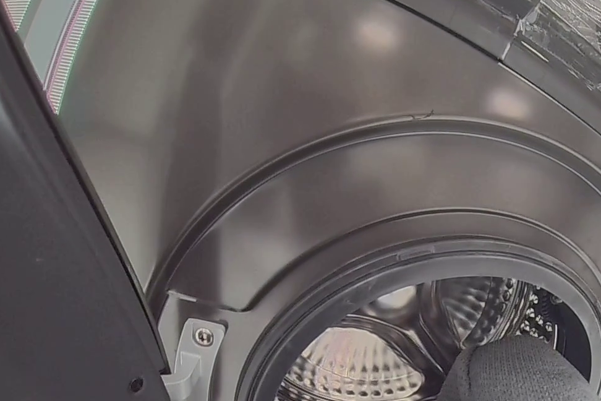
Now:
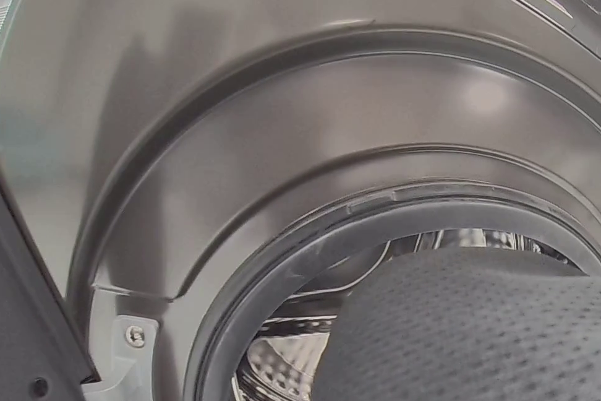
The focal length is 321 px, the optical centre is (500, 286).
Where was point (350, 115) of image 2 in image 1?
[404, 182]
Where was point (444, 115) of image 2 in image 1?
[478, 185]
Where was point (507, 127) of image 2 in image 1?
[528, 196]
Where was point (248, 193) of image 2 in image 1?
[316, 236]
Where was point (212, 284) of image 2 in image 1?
[278, 304]
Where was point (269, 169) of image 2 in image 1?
[335, 219]
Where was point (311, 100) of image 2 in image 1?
[374, 168]
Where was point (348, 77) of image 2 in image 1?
[405, 152]
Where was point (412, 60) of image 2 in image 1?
[457, 141]
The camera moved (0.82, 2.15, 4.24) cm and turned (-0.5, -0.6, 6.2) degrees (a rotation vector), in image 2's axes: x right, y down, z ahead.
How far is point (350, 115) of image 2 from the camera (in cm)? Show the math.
In image 1: (404, 182)
Lens distortion: too large to triangulate
Depth ≈ 11.7 cm
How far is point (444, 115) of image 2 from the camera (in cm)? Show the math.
In image 1: (478, 185)
Lens distortion: too large to triangulate
Depth ≈ 13.7 cm
